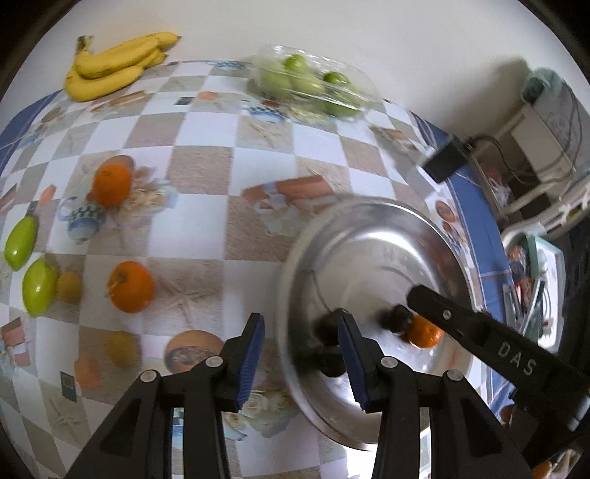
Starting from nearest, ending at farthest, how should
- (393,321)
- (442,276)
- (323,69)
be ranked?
(393,321) < (442,276) < (323,69)

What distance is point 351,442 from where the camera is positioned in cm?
12.0

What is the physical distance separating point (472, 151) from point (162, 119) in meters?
0.38

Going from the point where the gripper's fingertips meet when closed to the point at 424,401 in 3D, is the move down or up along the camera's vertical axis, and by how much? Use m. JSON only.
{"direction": "down", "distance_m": 0.017}

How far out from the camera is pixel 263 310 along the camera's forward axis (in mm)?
169

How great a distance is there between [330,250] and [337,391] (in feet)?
0.39

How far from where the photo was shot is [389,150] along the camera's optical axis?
0.971ft

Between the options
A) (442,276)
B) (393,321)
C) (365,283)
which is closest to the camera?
(393,321)

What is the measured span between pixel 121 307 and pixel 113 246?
0.207 ft

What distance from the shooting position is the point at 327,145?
25.1 centimetres

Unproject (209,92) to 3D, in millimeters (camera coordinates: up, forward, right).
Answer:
(229, 230, -122)

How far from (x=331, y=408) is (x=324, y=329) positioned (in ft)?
0.21

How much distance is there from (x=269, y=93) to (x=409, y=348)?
0.35m

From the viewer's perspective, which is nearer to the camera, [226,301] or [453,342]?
[226,301]

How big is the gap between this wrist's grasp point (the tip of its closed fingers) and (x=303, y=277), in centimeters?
4.5

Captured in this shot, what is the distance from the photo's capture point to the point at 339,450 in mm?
142

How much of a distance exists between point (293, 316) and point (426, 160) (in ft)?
0.95

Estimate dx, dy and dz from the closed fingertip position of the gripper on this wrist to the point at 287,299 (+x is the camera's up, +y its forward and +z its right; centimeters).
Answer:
(0.9, 1.3, -0.7)

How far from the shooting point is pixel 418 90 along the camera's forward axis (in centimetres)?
34.0

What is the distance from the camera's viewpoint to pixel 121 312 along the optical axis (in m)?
0.13

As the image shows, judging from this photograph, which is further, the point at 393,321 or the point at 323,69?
the point at 323,69

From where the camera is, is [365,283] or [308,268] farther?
[365,283]

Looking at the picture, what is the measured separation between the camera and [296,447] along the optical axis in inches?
5.33

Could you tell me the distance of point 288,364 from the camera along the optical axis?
13.0cm

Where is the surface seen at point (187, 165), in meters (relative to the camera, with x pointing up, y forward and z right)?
(0.090, 0.186, -0.107)

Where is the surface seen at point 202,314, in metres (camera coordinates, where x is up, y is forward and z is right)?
(-0.041, 0.153, -0.071)

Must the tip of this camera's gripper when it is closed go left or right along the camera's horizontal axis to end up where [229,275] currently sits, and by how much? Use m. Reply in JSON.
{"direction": "left", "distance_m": 0.053}
